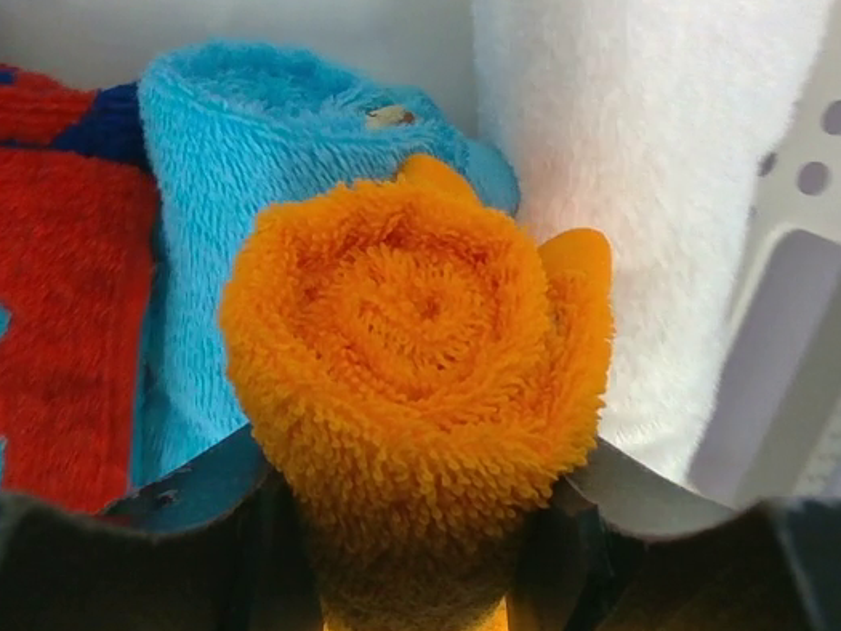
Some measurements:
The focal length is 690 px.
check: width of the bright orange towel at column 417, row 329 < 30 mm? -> No.
